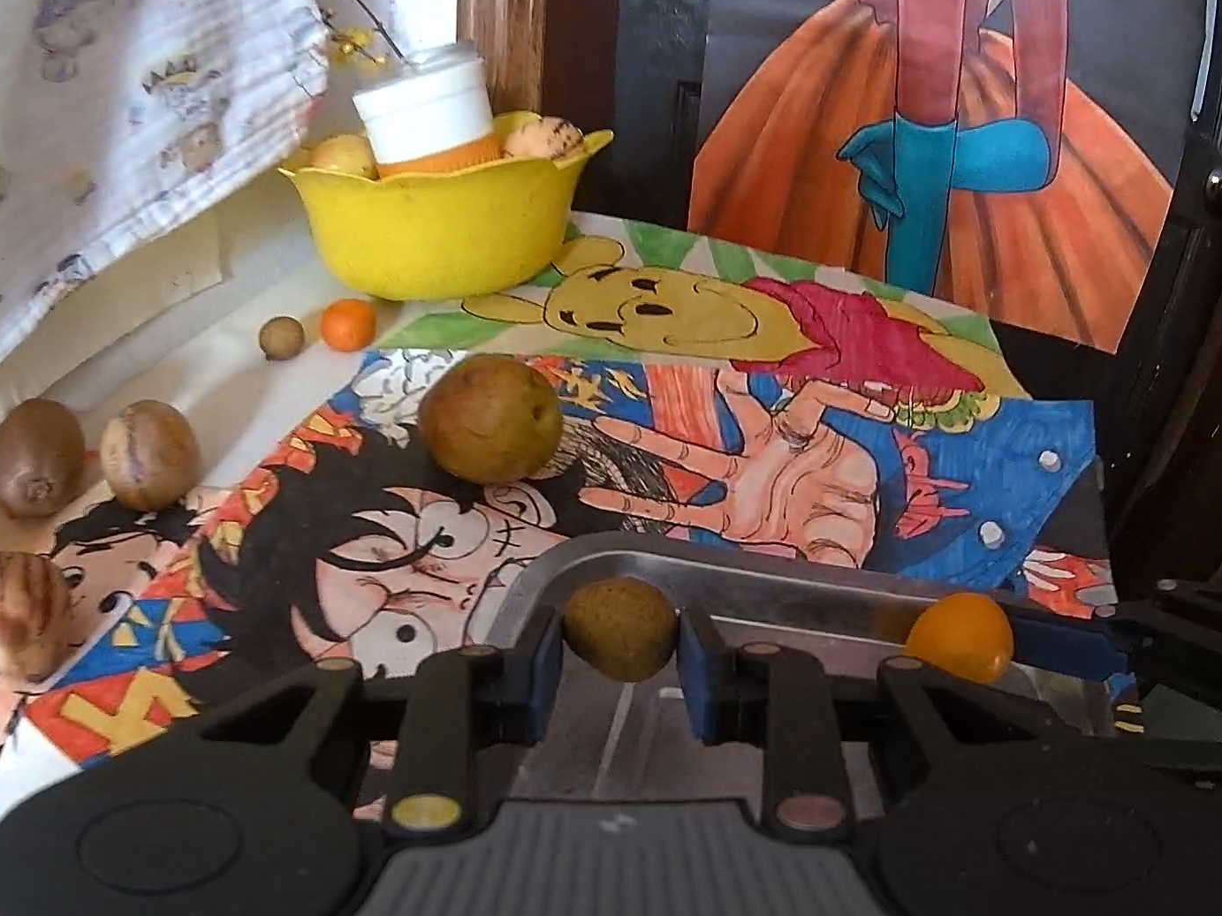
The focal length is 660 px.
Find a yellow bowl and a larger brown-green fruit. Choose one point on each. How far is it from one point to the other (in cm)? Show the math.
Yellow bowl: pixel (437, 231), depth: about 34.6 cm
Larger brown-green fruit: pixel (492, 419), depth: about 24.0 cm
Offset in the image plane: about 12.8 cm
Depth offset = 34.6 - 24.0 = 10.6 cm
Distance = sqrt(offset in the image plane^2 + depth offset^2) = sqrt(12.8^2 + 10.6^2) = 16.6 cm
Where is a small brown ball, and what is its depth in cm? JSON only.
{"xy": [280, 337], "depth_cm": 33.5}
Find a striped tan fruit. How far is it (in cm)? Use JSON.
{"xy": [150, 454], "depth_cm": 22.4}
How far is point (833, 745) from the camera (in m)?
0.07
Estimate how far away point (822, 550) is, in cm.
24.5
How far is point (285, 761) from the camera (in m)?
0.06
